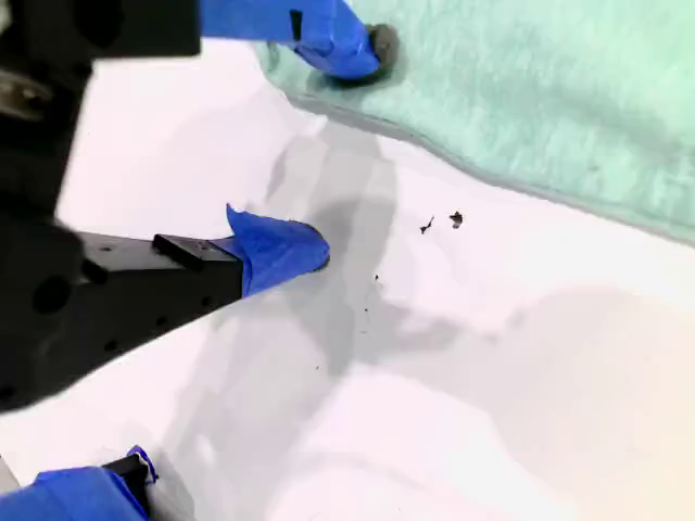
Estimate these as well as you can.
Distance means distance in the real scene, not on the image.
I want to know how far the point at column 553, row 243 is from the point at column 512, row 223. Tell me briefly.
1 cm or so.

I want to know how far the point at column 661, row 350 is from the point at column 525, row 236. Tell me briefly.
4 cm or so.

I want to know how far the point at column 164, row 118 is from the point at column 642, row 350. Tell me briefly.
18 cm or so.

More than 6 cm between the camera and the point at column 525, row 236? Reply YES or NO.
YES

